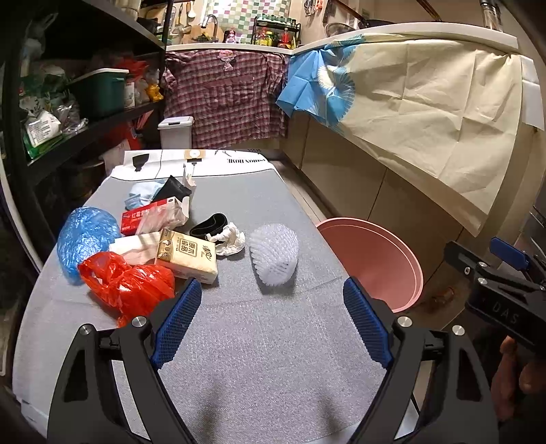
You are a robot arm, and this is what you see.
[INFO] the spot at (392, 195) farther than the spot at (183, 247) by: 12.0 inches.
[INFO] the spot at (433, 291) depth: 18.4 inches.
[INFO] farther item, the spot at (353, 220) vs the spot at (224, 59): The spot at (224, 59).
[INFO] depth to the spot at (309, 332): 7.8 inches.
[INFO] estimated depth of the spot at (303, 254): 11.3 inches.
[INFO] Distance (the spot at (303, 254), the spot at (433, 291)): 19.5 inches.
